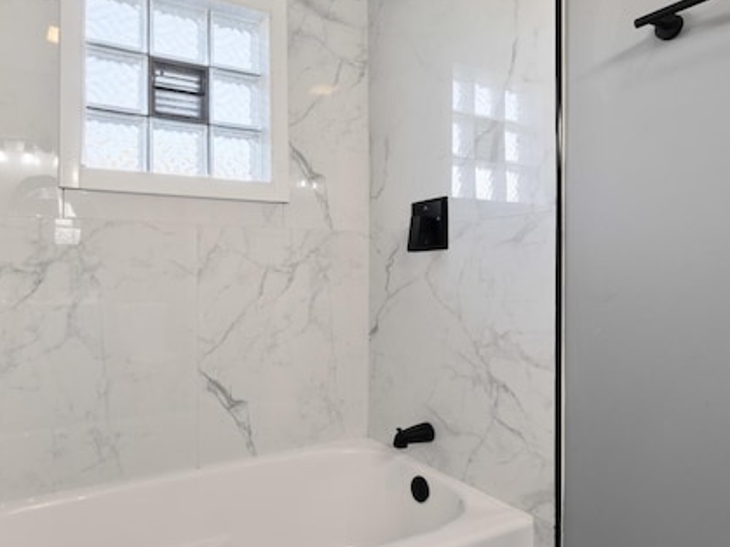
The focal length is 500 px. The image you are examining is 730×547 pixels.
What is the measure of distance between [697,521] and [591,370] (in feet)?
1.12

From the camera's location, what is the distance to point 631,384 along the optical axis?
3.96 ft

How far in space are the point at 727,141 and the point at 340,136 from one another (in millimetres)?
1235

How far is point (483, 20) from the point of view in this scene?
5.07 feet

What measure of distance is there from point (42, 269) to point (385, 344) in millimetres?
1209

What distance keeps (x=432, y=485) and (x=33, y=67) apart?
1773mm

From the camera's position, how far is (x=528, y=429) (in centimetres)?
142

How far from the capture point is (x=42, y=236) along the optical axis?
137cm

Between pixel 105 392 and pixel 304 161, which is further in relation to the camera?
pixel 304 161

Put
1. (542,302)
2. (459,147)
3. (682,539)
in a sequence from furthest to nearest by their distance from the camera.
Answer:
(459,147)
(542,302)
(682,539)

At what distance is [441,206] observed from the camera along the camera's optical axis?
5.51 ft

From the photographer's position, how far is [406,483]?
1756 millimetres

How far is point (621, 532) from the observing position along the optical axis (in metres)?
1.23

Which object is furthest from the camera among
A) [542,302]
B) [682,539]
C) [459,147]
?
[459,147]

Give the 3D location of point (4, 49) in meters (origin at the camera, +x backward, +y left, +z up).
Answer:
(-1.31, 1.04, 0.64)

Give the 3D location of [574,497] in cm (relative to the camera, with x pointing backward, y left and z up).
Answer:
(-132, -50, -55)

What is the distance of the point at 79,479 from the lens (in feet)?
4.71

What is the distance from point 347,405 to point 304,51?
1374 millimetres

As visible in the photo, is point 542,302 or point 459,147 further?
point 459,147

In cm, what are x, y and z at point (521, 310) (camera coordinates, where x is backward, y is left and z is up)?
(-144, -42, -10)

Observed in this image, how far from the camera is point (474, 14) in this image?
1.57 m

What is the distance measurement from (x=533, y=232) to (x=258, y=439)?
115cm

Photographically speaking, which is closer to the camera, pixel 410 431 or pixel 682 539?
pixel 682 539
